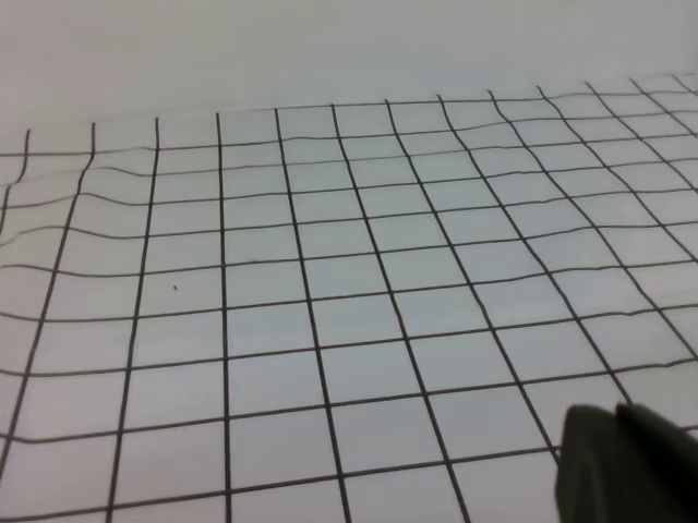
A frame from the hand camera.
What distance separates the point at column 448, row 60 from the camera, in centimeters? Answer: Around 56.7 cm.
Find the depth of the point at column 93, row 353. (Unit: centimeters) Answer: Around 33.9 cm.
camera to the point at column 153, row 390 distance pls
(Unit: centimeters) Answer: Around 32.1 cm.
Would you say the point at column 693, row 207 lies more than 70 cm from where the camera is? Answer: No.
